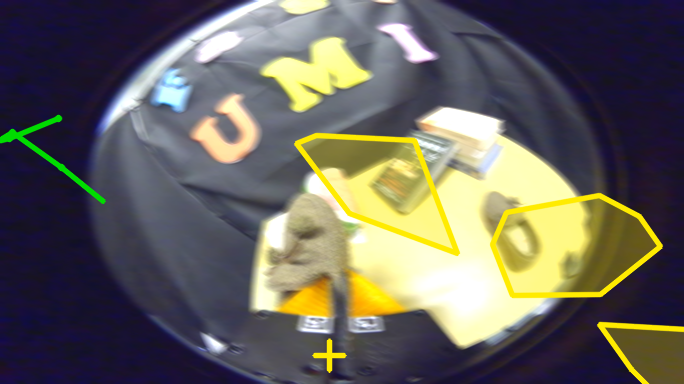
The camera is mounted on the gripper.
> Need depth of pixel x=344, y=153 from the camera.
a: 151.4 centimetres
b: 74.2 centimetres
b
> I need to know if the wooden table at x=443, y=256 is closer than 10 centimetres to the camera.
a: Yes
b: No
b
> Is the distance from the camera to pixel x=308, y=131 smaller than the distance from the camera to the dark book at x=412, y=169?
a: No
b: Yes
a
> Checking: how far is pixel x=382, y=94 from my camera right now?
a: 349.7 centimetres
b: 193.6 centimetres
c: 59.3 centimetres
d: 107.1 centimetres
c
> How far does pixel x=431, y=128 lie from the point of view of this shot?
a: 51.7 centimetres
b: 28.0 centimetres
a
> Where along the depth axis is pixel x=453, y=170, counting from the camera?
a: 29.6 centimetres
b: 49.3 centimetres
b
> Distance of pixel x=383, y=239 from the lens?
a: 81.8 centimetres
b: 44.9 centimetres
b
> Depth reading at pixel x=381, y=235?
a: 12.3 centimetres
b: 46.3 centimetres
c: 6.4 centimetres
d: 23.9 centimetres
b
